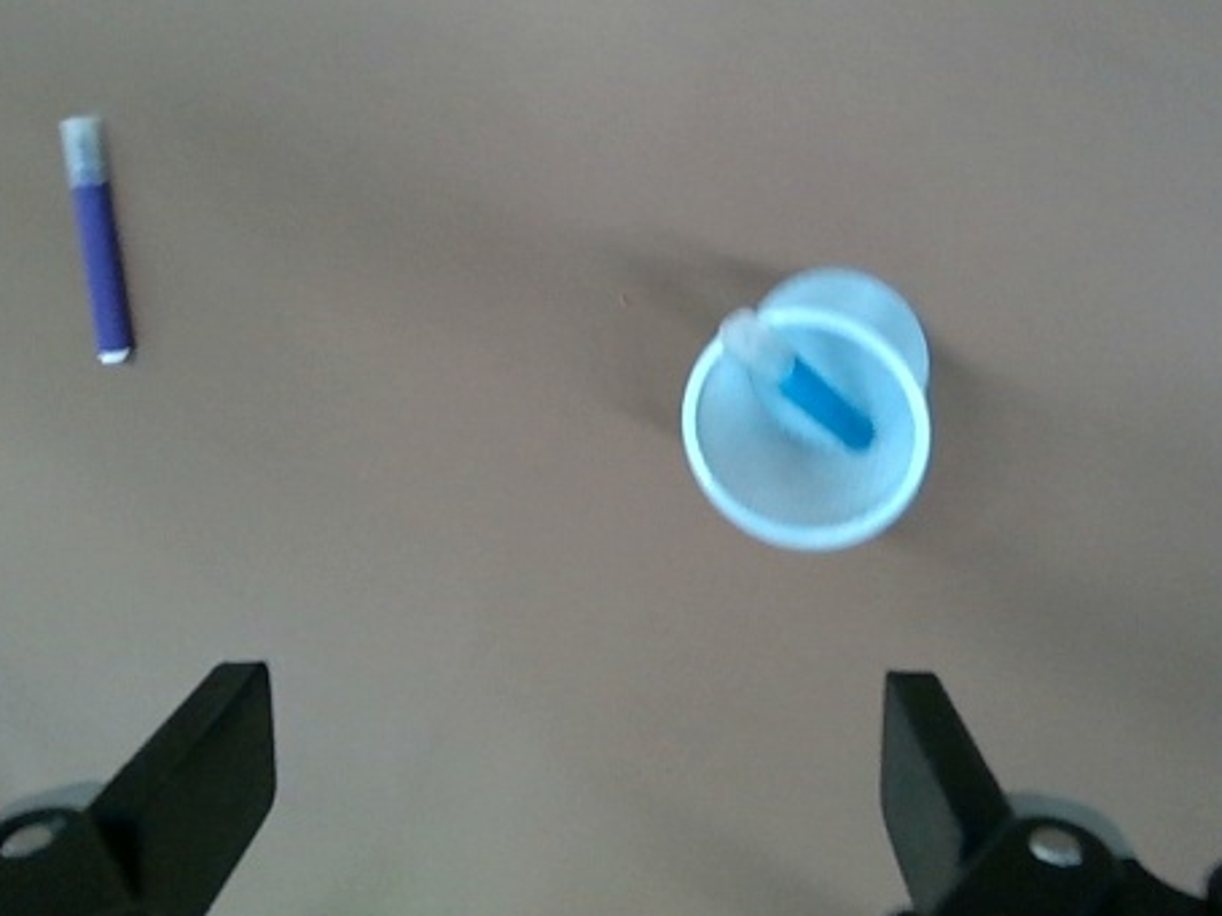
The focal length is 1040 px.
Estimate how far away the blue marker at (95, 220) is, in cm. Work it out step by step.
Actual size ≈ 13.2 cm
Edges: (78, 116), (118, 360)
Apparent size = √((118 - 78)² + (360 - 116)²) = 247 px
Distance from the camera = focal length × actual size / apparent size = 1040 × 13.2 / 247 = 55.6 cm
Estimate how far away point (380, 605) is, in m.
0.567
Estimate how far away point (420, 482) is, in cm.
54.2
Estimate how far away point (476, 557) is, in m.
0.542
